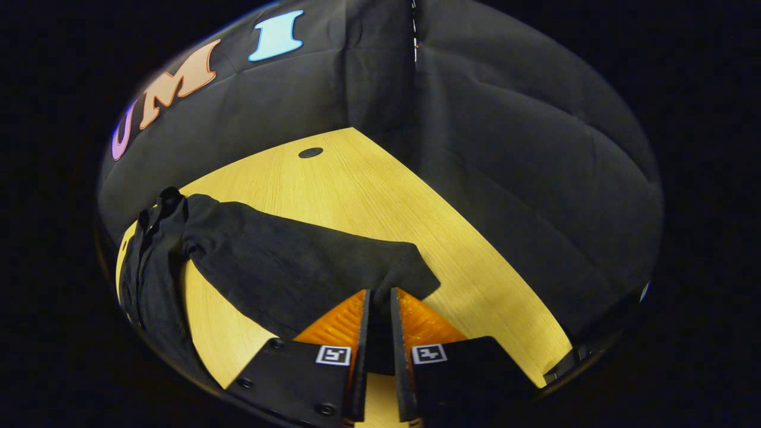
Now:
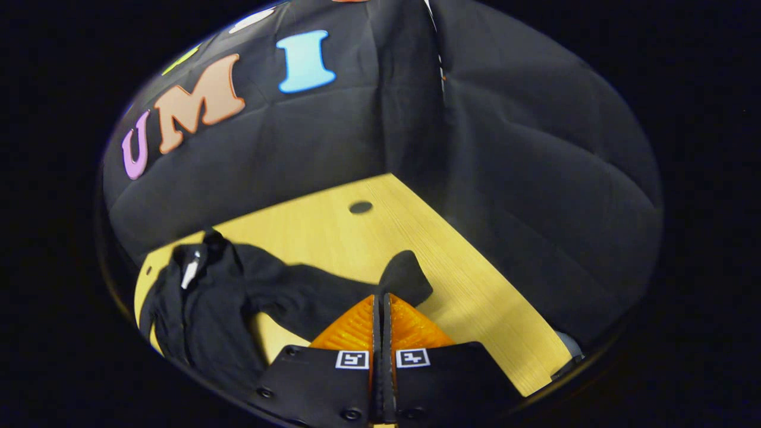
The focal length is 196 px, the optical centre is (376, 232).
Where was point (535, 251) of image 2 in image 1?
[514, 212]
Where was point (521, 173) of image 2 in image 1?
[494, 129]
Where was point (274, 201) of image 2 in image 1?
[232, 163]
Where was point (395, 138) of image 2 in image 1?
[359, 94]
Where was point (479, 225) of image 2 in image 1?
[451, 186]
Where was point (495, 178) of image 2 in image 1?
[466, 136]
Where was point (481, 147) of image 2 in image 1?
[451, 106]
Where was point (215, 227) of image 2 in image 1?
[175, 198]
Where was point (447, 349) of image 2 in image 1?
on the gripper
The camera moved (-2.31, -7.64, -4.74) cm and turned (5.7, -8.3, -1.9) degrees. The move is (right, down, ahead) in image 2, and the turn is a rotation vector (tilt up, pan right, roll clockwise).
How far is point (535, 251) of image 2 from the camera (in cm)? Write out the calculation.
Match in image 1: (514, 212)
Lens distortion: too large to triangulate
Depth by eye ≈ 45.4 cm
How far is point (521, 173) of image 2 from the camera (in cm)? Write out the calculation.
Match in image 1: (494, 129)
Lens distortion: too large to triangulate
Depth by eye ≈ 41.5 cm
